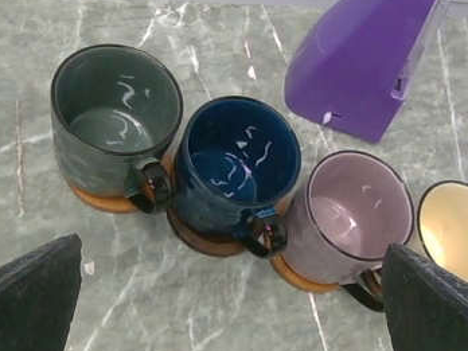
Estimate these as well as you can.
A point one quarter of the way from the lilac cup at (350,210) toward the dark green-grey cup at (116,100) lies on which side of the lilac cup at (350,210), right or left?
left
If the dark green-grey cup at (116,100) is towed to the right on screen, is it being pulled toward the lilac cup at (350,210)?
yes
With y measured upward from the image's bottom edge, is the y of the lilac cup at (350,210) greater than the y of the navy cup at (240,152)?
no
